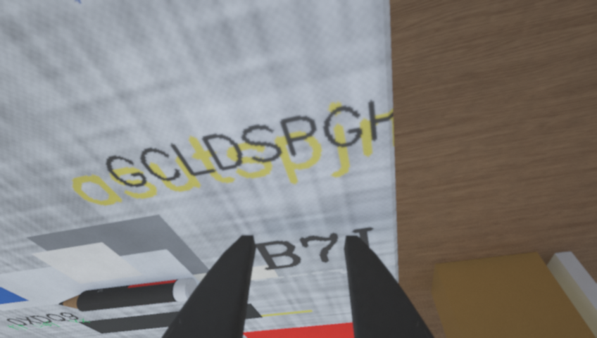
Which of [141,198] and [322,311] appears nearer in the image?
[141,198]

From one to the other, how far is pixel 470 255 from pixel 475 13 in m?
1.222

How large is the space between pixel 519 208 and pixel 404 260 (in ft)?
1.879

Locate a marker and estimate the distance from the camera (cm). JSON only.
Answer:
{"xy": [132, 295], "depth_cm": 16.2}

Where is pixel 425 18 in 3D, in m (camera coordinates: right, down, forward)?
(0.321, -0.379, 0.723)

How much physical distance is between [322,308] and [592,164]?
4.507ft

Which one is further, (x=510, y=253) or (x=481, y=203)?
(x=510, y=253)

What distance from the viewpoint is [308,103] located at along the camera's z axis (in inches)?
3.53

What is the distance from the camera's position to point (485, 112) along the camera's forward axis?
0.906 m

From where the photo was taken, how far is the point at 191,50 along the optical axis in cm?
7.9

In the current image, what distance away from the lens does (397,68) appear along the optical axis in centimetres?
81.1

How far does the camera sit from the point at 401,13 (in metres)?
0.714

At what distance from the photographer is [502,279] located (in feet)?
4.574

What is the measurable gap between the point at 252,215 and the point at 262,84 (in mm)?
63

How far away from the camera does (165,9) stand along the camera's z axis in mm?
72

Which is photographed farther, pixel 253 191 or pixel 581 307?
pixel 581 307

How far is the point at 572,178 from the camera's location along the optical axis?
43.46 inches

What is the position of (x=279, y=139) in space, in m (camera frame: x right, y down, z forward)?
(-0.006, -0.010, 0.099)
